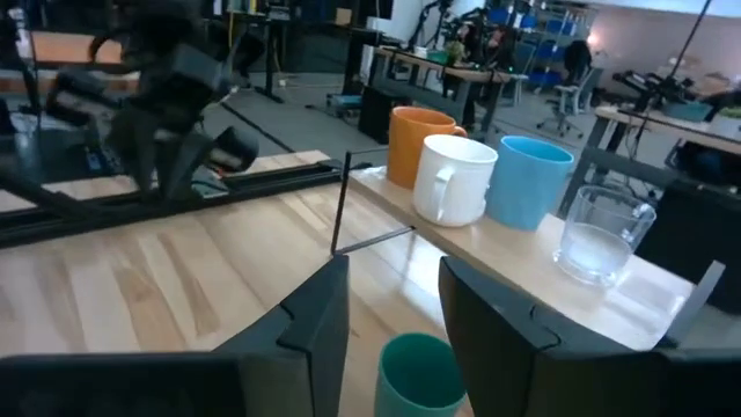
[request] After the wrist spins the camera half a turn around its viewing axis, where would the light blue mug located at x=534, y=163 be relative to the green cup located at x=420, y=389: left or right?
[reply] left
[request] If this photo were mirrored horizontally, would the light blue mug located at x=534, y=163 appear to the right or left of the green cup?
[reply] left
